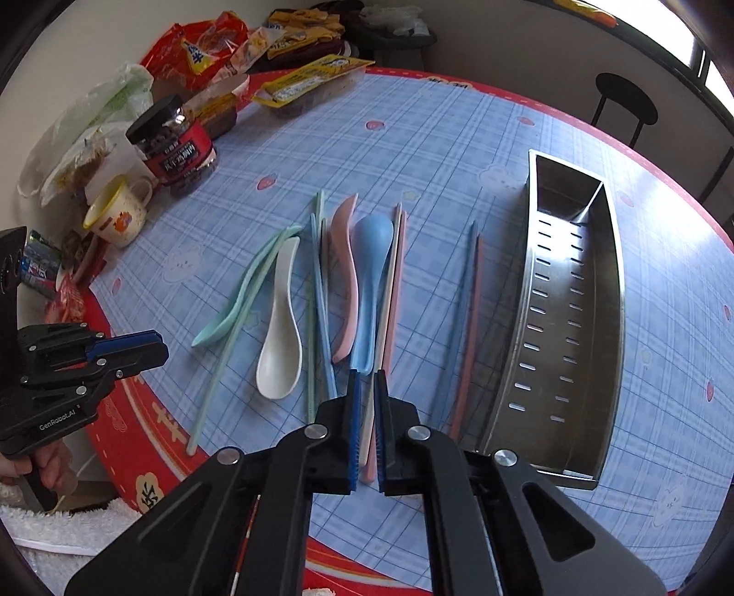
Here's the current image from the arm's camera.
Who's farther from the camera here, the surface at column 501, row 137 or the surface at column 270, row 296? The surface at column 501, row 137
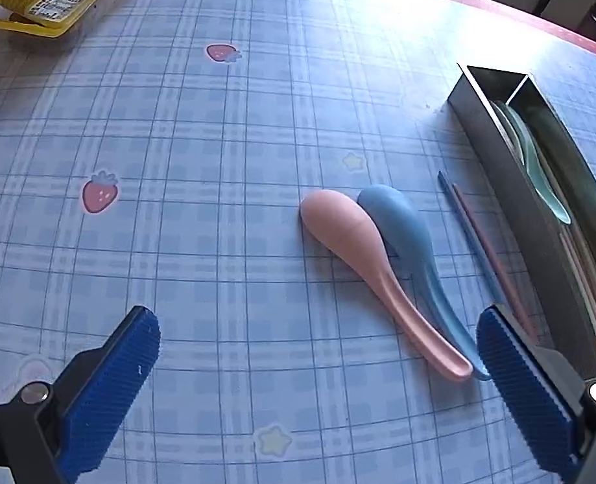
Who's farther from the camera here, the surface at column 514, row 400 or the surface at column 133, row 225? The surface at column 133, row 225
